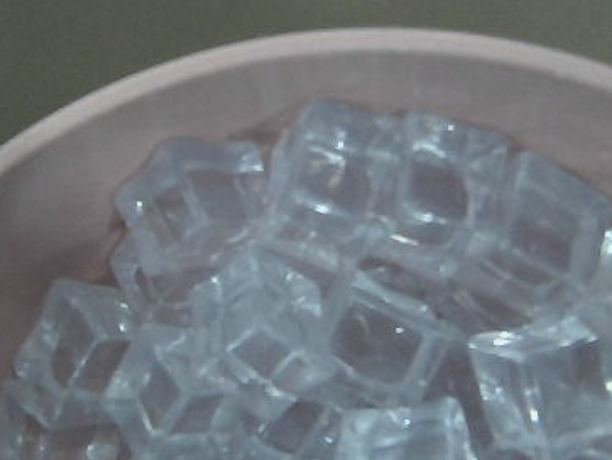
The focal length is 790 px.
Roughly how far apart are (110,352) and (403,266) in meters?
0.069

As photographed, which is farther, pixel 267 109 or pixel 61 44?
pixel 61 44

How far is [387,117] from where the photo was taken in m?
0.172

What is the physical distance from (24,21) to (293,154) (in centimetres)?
9.4

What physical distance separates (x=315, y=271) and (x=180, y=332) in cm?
3.3

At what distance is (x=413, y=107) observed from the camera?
0.176m

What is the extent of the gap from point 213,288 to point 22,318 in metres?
0.050

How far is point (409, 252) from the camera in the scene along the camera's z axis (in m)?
0.172

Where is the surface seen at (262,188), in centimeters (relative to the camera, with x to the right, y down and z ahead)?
(-0.9, -0.9, 17.2)

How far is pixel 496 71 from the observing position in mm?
178

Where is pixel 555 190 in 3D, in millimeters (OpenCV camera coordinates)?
(51, -8, 164)

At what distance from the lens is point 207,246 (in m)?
0.175

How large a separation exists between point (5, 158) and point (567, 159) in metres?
0.126

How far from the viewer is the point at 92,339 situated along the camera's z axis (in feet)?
0.586

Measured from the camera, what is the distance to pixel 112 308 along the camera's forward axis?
0.180 meters

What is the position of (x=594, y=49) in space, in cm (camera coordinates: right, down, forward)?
(7.5, -4.7, 21.0)

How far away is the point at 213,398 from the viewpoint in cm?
17.5

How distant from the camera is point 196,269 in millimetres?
177

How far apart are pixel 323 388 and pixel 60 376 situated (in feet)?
0.203

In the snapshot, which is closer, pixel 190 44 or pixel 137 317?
pixel 137 317

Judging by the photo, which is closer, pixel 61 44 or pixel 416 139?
pixel 416 139
